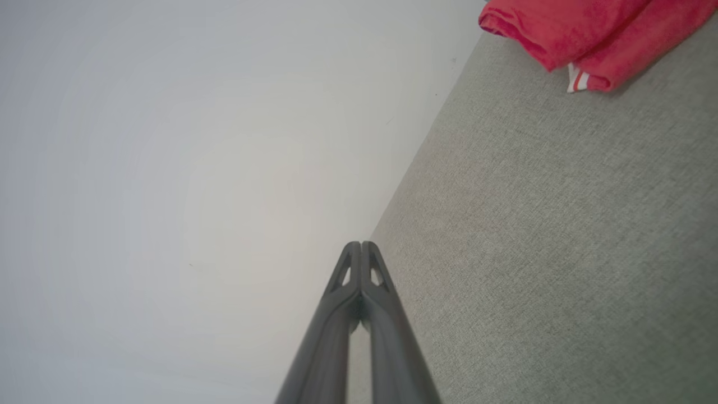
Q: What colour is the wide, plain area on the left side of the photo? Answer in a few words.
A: White or very pale grey
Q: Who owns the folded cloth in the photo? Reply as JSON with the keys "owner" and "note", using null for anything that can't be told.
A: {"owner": null, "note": "The photo doesn't show who owns the cloth."}
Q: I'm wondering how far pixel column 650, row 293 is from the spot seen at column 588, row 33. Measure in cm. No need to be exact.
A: 13 centimeters
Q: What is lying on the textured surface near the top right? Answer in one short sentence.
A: A folded piece of fabric is lying on the textured surface.
